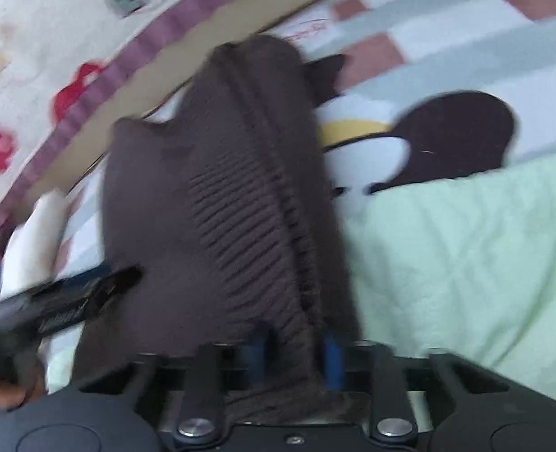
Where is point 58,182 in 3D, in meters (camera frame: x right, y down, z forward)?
(-0.524, -0.114, 0.680)

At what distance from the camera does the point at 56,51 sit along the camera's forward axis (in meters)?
0.41

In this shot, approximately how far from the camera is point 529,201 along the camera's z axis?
14.4 centimetres

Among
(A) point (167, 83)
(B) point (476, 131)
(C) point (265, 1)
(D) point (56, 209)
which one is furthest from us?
(D) point (56, 209)

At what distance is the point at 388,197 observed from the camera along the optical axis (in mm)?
196

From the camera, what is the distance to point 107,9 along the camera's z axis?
0.37 m

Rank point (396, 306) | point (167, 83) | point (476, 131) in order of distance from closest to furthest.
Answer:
point (396, 306) < point (476, 131) < point (167, 83)

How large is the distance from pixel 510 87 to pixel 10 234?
1.17 m

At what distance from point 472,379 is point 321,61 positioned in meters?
0.33

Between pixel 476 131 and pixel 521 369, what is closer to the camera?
pixel 521 369

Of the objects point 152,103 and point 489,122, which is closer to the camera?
point 489,122

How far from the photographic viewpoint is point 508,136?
17.4 centimetres

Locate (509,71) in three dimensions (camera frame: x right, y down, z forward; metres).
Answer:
(0.170, -0.121, 0.190)

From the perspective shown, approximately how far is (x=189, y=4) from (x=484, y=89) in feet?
1.30

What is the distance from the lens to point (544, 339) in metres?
0.11

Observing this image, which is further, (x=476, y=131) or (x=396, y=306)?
(x=476, y=131)

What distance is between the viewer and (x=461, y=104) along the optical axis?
204 millimetres

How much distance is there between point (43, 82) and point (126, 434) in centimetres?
64.0

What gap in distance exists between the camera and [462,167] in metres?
0.19

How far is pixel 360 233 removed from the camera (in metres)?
0.20

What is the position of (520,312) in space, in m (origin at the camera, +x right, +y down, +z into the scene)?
(0.113, 0.038, 0.124)

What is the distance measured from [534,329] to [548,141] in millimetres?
120

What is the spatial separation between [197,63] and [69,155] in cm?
35.9
